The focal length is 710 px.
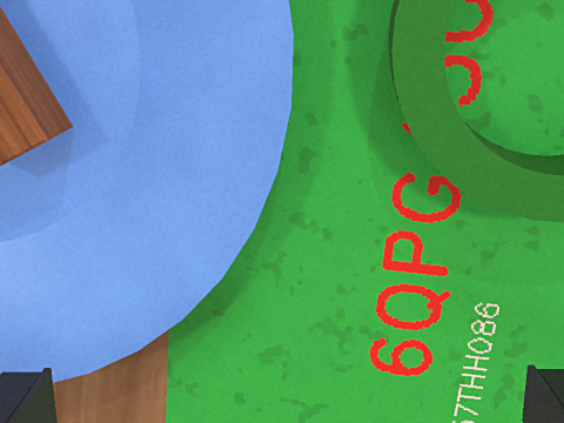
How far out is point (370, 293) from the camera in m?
0.253

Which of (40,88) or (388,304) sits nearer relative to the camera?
(40,88)

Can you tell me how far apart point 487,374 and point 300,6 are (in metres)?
0.148

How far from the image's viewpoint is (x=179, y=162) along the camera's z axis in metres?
0.233

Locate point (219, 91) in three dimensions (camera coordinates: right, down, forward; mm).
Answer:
(-20, -38, 222)

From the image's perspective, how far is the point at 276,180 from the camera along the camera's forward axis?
24.3cm

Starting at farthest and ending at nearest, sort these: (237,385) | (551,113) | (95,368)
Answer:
(237,385) → (95,368) → (551,113)

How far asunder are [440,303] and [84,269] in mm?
127

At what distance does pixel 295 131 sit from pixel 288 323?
7.2cm

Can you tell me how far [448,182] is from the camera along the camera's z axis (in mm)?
237

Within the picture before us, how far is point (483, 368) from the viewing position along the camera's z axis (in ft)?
0.849

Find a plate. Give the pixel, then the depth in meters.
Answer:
[102,189], 0.245 meters

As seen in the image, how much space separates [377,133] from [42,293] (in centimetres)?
13.1

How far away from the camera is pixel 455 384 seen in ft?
0.860

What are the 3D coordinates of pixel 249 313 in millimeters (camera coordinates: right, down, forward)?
(-12, 37, 261)

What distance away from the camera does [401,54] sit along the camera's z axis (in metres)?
0.202

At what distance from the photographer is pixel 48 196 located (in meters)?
0.249

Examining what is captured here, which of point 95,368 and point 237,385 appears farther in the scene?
point 237,385
